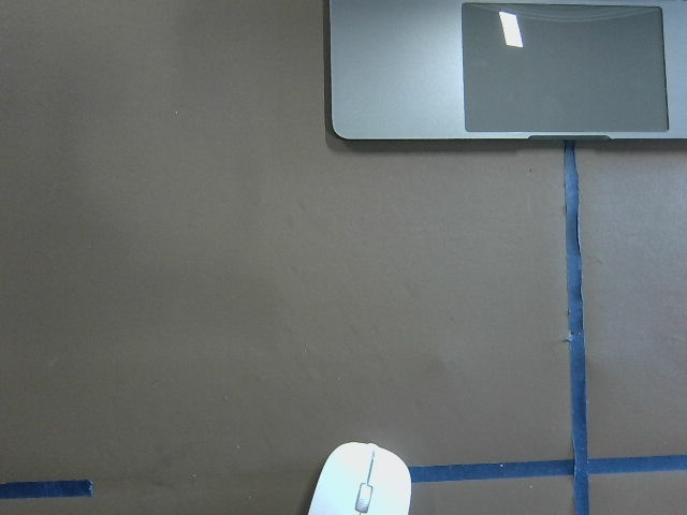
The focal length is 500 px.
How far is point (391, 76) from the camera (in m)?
0.322
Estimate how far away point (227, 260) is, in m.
0.314
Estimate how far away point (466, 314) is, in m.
0.320
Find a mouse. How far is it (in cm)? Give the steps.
Position in the image: (363, 477)
Endpoints: (319, 478), (410, 478)
Span in pixels = 410 − 319 = 91 px
True span ≈ 5.4 cm
Depth = focal length × true span ÷ span in pixels = 500 × 5.4 ÷ 91 = 29.7 cm
